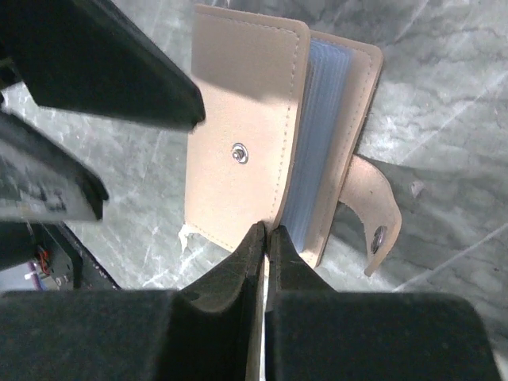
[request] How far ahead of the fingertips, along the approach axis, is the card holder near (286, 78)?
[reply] 22 millimeters
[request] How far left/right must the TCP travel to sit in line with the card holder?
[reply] 6 millimeters right
